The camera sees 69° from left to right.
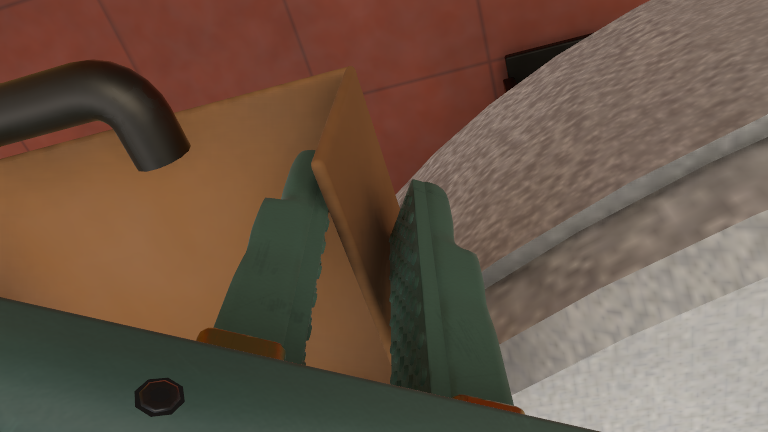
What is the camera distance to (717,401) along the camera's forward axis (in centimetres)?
23.9

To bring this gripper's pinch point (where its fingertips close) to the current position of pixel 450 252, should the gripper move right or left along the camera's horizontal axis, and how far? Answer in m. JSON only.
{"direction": "right", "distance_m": 0.020}

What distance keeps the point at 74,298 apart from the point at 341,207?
0.501ft

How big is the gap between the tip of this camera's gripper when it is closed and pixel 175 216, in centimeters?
7.8

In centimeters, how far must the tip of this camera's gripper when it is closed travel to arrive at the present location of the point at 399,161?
91.3

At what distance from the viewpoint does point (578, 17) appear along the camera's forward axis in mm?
894

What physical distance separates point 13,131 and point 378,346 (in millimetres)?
144

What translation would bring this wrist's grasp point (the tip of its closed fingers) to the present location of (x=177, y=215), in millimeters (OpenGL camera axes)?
(-66, -5, -40)

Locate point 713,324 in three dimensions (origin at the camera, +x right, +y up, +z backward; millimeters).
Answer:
(127, -42, -215)

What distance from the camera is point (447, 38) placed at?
0.926 meters

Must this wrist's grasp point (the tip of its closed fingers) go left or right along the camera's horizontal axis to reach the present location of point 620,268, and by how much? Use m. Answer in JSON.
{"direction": "right", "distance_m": 0.102}

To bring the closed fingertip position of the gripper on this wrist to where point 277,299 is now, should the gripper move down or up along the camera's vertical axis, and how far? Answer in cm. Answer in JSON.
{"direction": "down", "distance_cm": 1.9}

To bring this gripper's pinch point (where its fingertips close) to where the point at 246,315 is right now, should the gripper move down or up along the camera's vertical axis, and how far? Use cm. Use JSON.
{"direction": "down", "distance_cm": 2.0}

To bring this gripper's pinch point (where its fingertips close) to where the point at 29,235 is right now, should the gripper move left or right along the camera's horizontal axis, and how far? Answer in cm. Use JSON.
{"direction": "left", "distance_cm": 12.3}

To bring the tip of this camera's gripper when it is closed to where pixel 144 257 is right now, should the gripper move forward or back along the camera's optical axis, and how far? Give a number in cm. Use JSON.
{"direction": "forward", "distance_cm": 5.2}

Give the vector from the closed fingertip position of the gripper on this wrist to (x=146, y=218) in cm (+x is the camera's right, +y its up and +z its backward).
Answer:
(-7.7, -0.6, -4.2)

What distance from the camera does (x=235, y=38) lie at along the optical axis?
37.38 inches

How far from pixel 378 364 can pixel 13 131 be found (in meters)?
0.152

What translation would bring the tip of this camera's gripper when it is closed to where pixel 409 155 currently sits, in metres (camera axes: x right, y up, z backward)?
(0.053, 0.109, -0.898)

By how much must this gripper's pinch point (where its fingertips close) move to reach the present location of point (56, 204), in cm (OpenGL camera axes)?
(-10.8, -0.1, -4.1)
